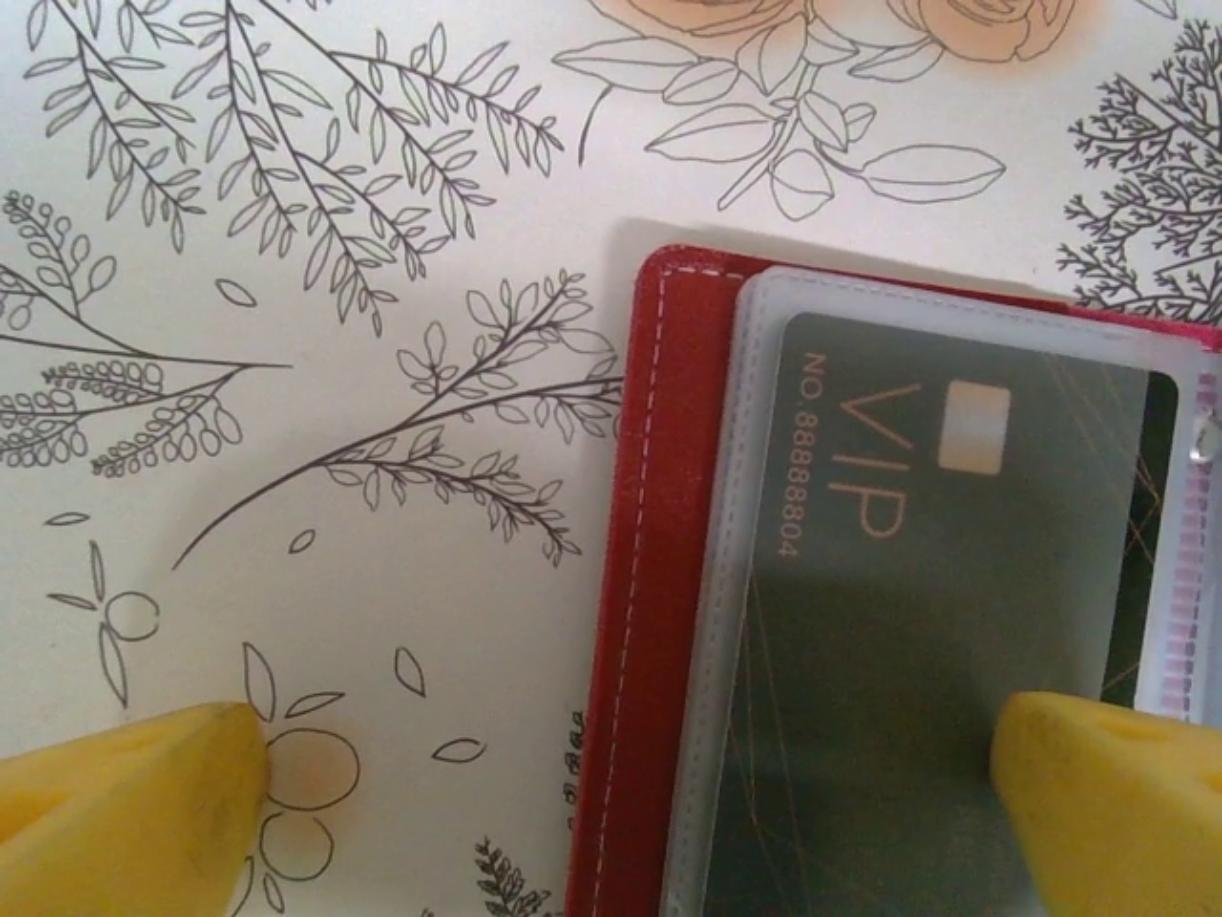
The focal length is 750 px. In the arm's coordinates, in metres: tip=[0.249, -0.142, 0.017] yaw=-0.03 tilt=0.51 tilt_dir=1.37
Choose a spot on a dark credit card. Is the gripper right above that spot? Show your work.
Dark credit card: at (957, 526)
Spot straight below the gripper: (631, 731)
Gap right in the picture ~ 0.041 m
Gap up in the picture ~ 0.026 m
Picture right, in the arm's axes = (cos(yaw), sin(yaw)) = (cos(-0.03), sin(-0.03)) = (1.000, -0.030)
Picture up, in the arm's axes = (-sin(yaw), cos(yaw)) = (0.030, 1.000)
Move = gap right * picture right + gap up * picture up = 0.041 * (1.000, -0.030) + 0.026 * (0.030, 1.000) = (0.042, 0.025) m
New position = tip + move = (0.249, -0.142) + (0.042, 0.025) = (0.291, -0.117) m
Distance to move = sqrt(0.042**2 + 0.025**2) = 0.049 m
Lined up (within 0.02 m)? 0.049 >= 0.02, so no
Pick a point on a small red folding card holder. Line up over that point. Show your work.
Small red folding card holder: at (690, 287)
Spot straight below the gripper: (631, 731)
Gap right in the picture ~ 0.008 m
Gap up in the picture ~ 0.056 m
Picture right, in the arm's axes = (cos(yaw), sin(yaw)) = (cos(-0.03), sin(-0.03)) = (1.000, -0.030)
Picture up, in the arm's axes = (-sin(yaw), cos(yaw)) = (0.030, 1.000)
Move = gap right * picture right + gap up * picture up = 0.008 * (1.000, -0.030) + 0.056 * (0.030, 1.000) = (0.010, 0.056) m
New position = tip + move = (0.249, -0.142) + (0.010, 0.056) = (0.259, -0.086) m
Distance to move = sqrt(0.010**2 + 0.056**2) = 0.057 m
Lined up to begin with (within 0.02 m)? 0.057 >= 0.02, so no
